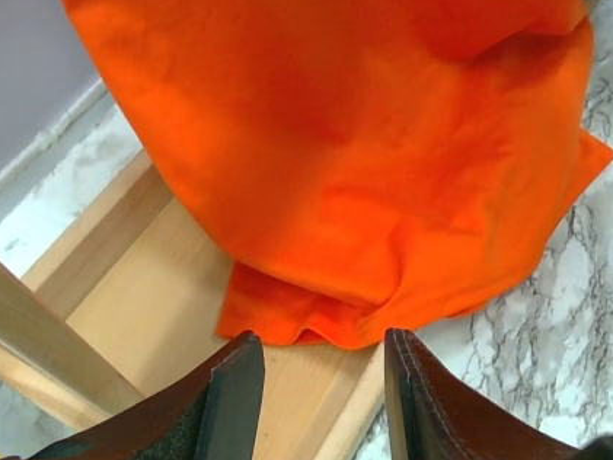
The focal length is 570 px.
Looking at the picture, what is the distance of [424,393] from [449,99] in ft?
1.15

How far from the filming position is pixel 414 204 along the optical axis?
1.289 feet

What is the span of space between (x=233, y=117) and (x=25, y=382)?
199mm

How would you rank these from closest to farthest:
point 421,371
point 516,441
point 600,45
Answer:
1. point 516,441
2. point 421,371
3. point 600,45

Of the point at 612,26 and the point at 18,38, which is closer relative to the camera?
the point at 18,38

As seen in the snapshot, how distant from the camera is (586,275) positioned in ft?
1.36

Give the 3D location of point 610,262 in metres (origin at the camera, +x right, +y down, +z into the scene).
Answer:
(0.232, 0.025, 0.417)

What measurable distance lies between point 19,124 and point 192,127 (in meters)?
0.24

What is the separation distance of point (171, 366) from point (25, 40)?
0.949ft

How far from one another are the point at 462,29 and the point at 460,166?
93 millimetres

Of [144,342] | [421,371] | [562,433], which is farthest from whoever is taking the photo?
[144,342]

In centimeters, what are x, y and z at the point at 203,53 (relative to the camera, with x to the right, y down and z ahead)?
(-5.7, -9.7, 32.8)

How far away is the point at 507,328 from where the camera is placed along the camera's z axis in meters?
0.40

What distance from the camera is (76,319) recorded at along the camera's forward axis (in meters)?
0.41

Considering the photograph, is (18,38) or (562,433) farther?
(18,38)

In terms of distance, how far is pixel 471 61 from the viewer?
406 millimetres

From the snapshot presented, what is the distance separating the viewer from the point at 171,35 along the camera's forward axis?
321 mm

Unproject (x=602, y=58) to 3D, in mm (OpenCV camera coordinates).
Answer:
(281, -163, 531)

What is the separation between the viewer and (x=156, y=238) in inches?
17.42

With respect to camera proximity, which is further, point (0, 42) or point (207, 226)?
point (0, 42)

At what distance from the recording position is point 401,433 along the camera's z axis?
109mm

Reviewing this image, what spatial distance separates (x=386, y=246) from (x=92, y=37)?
0.21 metres

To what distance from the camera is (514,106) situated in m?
0.41
